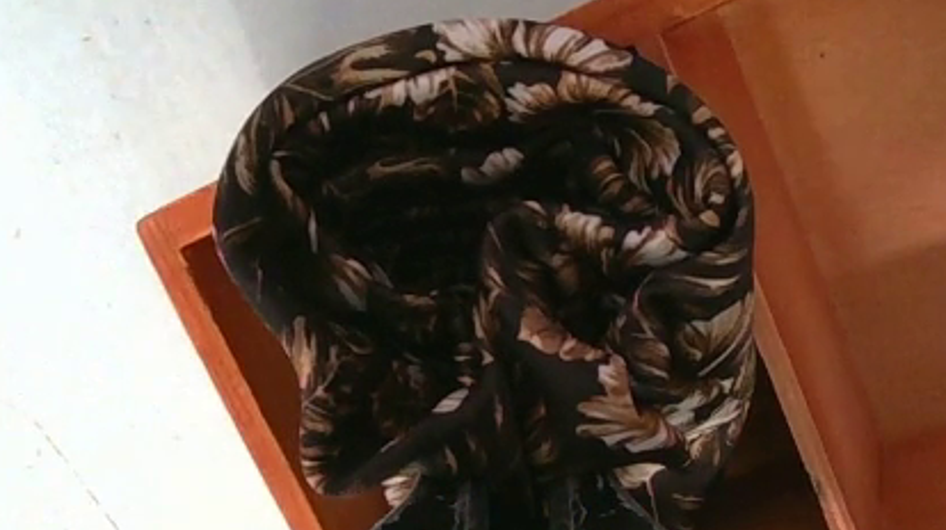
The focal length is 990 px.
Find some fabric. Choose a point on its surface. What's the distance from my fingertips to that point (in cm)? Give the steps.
Where the fingertips would meet: pixel (522, 441), depth: about 14.9 cm
Fabric: pixel (487, 206), depth: about 12.9 cm
Forward = object depth - fingertip depth = 12.9 - 14.9 = -2.0 cm
Right of the fingertips: about -0.4 cm
Down from the fingertips: about -3.3 cm
Straight-line distance = sqrt(forward^2 + right^2 + down^2) = sqrt((-2.0)^2 + (-0.4)^2 + (-3.3)^2) = 3.9 cm
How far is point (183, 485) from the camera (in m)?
0.24
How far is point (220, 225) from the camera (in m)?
0.12
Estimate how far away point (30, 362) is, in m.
0.24
